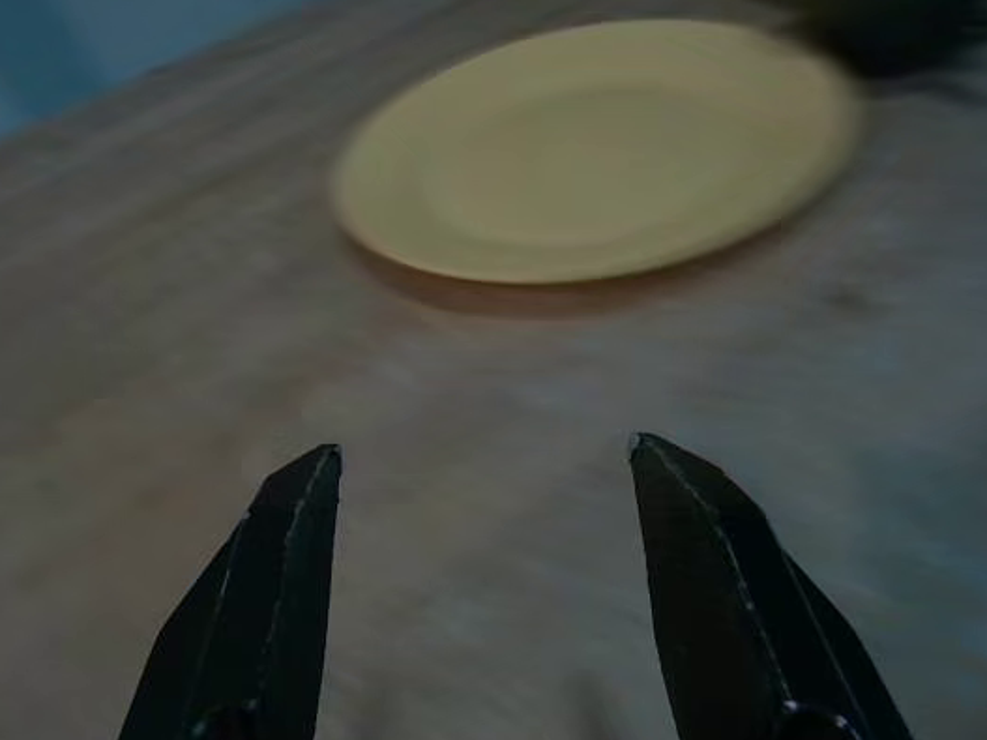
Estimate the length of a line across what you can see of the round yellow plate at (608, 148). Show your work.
Actual size ≈ 21.4 cm
Opposite edges: (337, 203), (855, 99)
Size in pixels = √((855 − 337)² + (203 − 99)²) = 528 px
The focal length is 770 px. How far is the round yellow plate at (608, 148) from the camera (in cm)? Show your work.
Distance from the camera = focal length × actual size ÷ size in pixels = 770 × 21.4 ÷ 528 = 31.2 cm
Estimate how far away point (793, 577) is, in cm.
7.6
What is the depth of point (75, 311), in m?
0.35
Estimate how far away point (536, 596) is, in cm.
18.1
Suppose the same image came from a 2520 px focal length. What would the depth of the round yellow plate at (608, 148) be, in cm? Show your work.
Distance from the camera = focal length × actual size ÷ size in pixels = 2520 × 21.4 ÷ 528 = 102.1 cm
